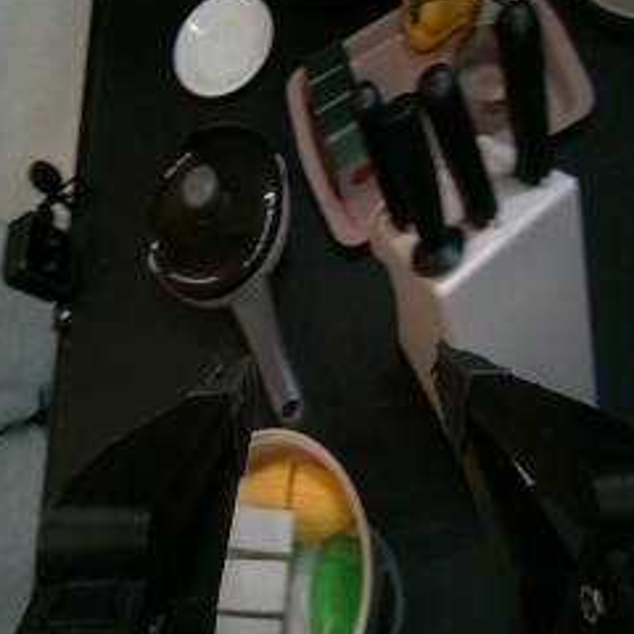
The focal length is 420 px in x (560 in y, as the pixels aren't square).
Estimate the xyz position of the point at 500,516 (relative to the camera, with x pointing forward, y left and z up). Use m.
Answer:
(0.107, -0.048, -0.039)

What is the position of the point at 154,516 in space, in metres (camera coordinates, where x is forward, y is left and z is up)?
(0.072, 0.028, -0.026)

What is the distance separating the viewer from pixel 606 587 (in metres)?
0.068

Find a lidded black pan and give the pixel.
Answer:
[212, 223]

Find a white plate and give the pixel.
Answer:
(223, 38)

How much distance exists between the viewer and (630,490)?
7.0cm

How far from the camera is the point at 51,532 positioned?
2.80 inches

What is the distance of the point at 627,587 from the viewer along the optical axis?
0.066 m

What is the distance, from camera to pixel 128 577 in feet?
0.231

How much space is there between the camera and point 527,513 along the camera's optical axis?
10.7 cm

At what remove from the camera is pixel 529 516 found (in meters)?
0.107

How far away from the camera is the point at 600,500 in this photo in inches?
2.73
